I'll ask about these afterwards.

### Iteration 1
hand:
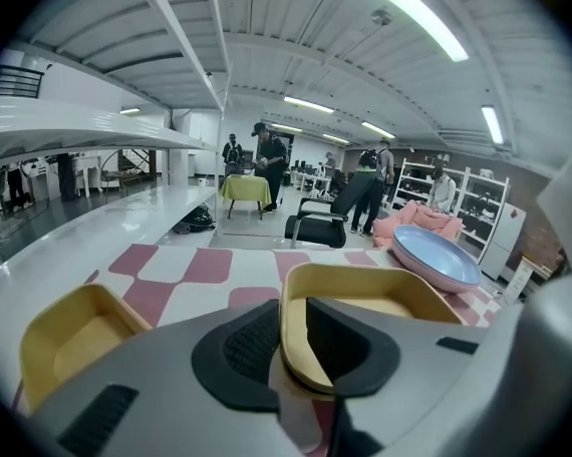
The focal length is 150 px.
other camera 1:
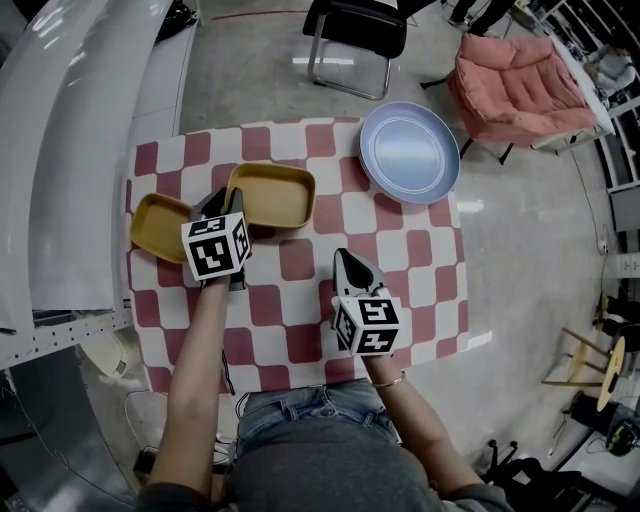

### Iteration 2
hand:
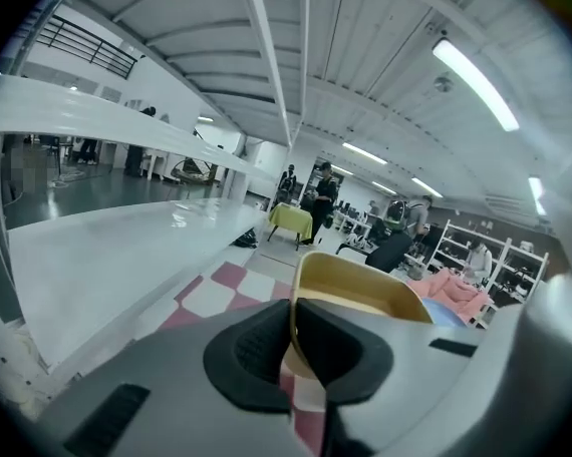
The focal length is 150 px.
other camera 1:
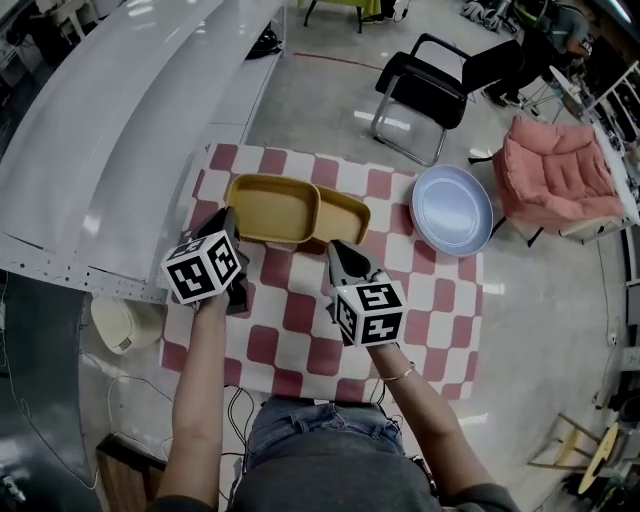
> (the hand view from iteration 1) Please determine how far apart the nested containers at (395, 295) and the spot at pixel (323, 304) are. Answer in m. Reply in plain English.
The real-world distance between the nested containers at (395, 295) and the spot at pixel (323, 304) is approximately 0.12 metres.
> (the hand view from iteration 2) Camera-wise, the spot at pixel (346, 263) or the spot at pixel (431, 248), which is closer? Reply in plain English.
Comparing the spot at pixel (346, 263) and the spot at pixel (431, 248), the smaller distance from the camera belongs to the spot at pixel (346, 263).
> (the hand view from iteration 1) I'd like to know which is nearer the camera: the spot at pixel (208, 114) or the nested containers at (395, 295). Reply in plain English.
Depth-wise, of the spot at pixel (208, 114) and the nested containers at (395, 295), the nearer is the nested containers at (395, 295).
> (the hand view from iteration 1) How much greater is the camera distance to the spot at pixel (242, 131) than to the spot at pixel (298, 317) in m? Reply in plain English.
The spot at pixel (242, 131) is farther from the camera than the spot at pixel (298, 317) by 4.19 metres.
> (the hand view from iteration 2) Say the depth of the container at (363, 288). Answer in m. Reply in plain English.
The container at (363, 288) has a depth from the camera of 0.16 metres.
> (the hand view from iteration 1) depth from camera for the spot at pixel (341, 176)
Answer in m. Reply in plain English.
The camera sees the spot at pixel (341, 176) at a depth of 5.19 metres.
